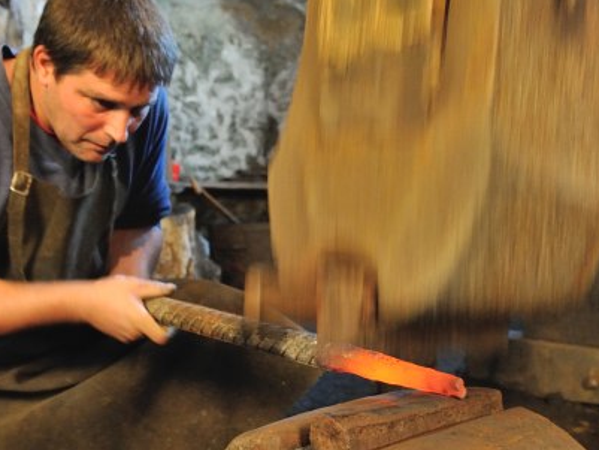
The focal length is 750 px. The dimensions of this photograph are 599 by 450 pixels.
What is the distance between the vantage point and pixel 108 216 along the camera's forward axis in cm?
223

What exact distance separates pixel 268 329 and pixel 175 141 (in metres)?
7.21

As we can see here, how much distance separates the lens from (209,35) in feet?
28.6

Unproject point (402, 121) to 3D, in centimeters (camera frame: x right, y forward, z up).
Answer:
(13, 93, 13)

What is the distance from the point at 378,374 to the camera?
1.21m

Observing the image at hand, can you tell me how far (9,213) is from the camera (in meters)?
1.88

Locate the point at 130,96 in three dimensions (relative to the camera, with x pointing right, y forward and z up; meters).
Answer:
(-0.40, 1.79, 0.30)

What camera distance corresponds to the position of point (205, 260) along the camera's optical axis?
5.84 metres

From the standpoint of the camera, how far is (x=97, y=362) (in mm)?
2111

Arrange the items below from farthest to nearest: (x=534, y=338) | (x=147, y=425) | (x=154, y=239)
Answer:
(x=534, y=338) → (x=154, y=239) → (x=147, y=425)

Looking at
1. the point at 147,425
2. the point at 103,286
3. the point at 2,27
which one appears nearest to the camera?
the point at 103,286

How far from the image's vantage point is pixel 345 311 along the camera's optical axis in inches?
39.3

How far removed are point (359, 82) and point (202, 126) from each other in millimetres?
7815

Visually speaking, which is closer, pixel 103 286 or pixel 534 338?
pixel 103 286

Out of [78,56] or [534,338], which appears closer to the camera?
[78,56]

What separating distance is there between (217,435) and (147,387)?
23 centimetres

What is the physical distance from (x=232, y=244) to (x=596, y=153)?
5917 mm

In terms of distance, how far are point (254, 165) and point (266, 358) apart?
23.1 ft

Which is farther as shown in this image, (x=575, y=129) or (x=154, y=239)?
(x=154, y=239)

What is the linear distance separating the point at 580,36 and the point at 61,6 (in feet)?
4.07

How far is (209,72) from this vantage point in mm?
8695

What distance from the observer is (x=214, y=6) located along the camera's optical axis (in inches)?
344

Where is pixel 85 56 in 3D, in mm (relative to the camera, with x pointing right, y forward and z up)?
(-483, 1722, 381)
